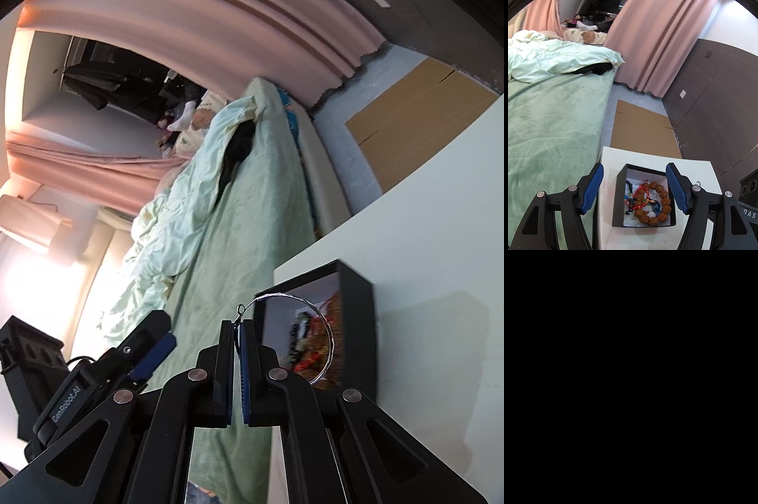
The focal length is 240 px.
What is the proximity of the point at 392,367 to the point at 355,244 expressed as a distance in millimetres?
130

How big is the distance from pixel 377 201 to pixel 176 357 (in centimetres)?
51.0

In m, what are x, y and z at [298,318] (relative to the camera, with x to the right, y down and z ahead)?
(0.048, 0.068, 0.237)

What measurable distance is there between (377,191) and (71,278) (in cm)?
233.8

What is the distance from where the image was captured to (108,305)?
3.983 feet

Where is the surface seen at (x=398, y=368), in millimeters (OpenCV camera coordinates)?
(115, 86, 142)

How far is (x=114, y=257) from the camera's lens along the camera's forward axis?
2.063 m

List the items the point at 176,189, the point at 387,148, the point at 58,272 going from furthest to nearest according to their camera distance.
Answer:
the point at 58,272, the point at 176,189, the point at 387,148

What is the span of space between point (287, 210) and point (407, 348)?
352 millimetres

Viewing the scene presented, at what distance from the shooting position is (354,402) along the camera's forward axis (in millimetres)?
61

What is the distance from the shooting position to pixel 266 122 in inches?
28.03

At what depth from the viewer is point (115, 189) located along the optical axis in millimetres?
1948

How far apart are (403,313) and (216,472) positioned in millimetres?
318

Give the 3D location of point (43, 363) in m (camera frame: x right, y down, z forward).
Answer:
(-0.172, 0.090, 0.124)

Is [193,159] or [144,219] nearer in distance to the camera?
[193,159]

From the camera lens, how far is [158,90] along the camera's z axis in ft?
5.959

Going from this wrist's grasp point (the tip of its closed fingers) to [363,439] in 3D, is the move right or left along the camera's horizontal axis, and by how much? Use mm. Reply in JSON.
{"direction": "right", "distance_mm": 40}

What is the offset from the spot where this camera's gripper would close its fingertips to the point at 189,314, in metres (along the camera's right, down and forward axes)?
(-0.138, 0.103, 0.410)

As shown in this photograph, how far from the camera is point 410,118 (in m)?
0.690

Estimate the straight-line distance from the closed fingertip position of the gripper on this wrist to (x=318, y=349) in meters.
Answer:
0.097

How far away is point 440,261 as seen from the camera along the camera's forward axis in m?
0.147

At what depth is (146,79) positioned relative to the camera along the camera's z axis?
175.3cm

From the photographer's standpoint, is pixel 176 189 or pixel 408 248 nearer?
pixel 408 248

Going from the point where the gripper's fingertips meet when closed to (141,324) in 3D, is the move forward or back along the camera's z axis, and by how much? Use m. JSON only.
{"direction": "forward", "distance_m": 0.019}

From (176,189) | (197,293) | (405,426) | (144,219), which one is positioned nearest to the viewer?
(405,426)

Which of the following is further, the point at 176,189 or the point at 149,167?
the point at 149,167

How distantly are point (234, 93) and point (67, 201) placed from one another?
6.796 ft
